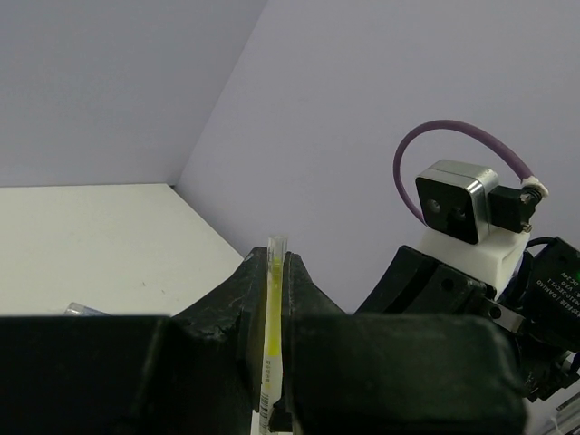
The point at <79, 256> is farther from the camera than the point at <478, 193> by 41.6 cm.
The point at <305, 97> is farther from the camera than the point at <553, 183> by 19.2 cm.
The Euclidean distance from the point at <276, 142> to the point at <79, 256> measures 48.0 cm.
The range from the camera to the point at <531, 115> is 61.5 cm.
The estimated depth of the point at <468, 140> from the camera is 66.1 cm.
